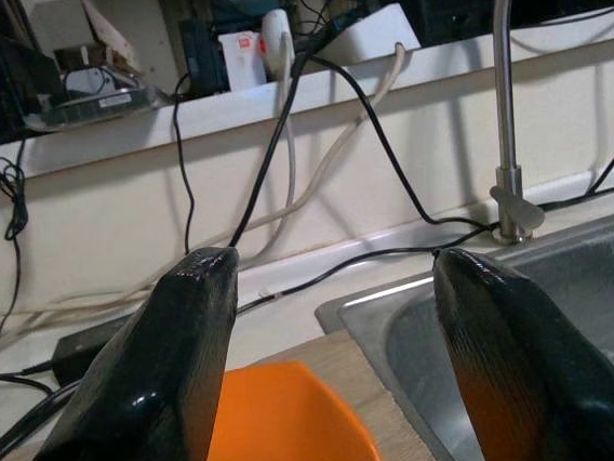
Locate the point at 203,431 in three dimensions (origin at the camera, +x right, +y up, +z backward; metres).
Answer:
(-0.017, -0.033, -0.073)

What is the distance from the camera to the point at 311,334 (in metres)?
0.430

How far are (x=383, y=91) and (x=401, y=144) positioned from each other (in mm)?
113

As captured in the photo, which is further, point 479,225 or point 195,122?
point 479,225

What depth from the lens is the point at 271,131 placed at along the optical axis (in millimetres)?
484

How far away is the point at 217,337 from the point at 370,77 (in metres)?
0.432

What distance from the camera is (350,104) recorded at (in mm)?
496

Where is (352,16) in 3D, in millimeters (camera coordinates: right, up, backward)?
(48, 223, -456)

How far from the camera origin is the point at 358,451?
20.4 cm

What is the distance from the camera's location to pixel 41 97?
0.484m

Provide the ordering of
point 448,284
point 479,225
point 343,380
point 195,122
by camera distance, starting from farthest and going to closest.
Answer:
point 479,225 → point 195,122 → point 343,380 → point 448,284

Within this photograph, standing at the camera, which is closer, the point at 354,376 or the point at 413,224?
the point at 354,376

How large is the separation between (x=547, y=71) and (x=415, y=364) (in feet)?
1.290

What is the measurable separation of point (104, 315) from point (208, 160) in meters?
0.206

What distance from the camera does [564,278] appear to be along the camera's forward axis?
500 mm

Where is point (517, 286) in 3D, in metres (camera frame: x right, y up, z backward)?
(0.036, -0.010, -0.076)

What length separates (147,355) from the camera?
6.1cm

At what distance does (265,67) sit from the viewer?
49.6 cm

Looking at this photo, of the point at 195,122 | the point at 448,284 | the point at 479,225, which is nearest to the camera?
the point at 448,284

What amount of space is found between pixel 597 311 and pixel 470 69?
31.3 cm

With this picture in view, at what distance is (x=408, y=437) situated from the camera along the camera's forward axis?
0.285m

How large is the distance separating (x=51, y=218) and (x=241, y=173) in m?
0.205

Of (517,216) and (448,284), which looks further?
(517,216)
